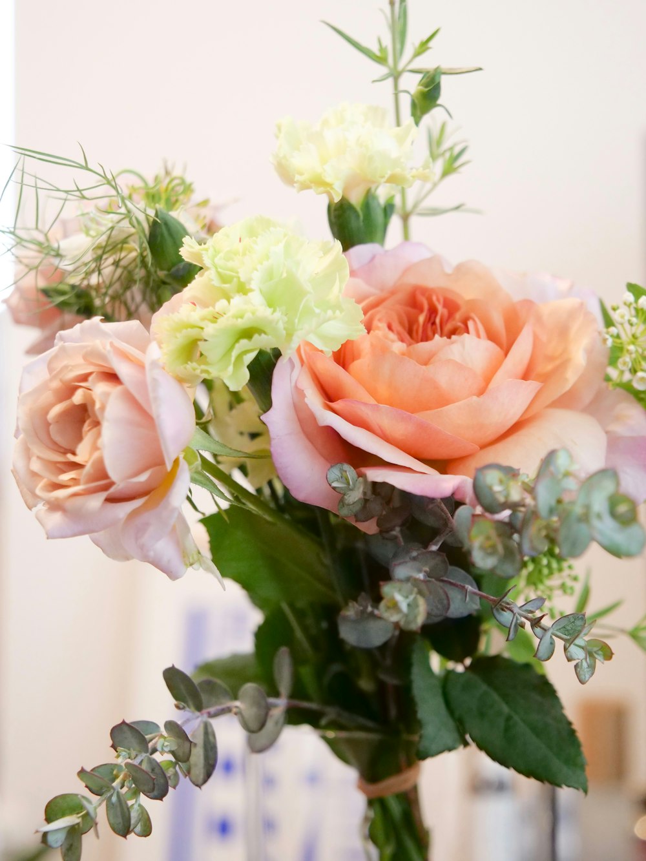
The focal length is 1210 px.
Which has more distance from the camera: the green leaf at [518, 720] or the point at [196, 348]? Reply in plain English. I'd go with the green leaf at [518, 720].
Next, the distance between the raffia tie around stems at [391, 783] and the point at [13, 281]. Reply in plain English. That's roughly 221 mm.
i need the depth for the blush pink rose at [106, 444]
Reply in plain English. Approximately 301 mm.
Check: the rose petal at [541, 444] nearer than 500 mm to camera? Return a boolean. True
Looking at this photo, what's the depth of the round eucalyptus leaf at [203, 754]? Reply in plain English. 349 mm from the camera.
Which of these two is further from the camera: the cream carnation at [254, 302], the point at [13, 281]? Reply in plain English. The point at [13, 281] is deeper.
Can you tell how far the raffia tie around stems is from the camera? Reply in plain English. Approximately 423 mm.
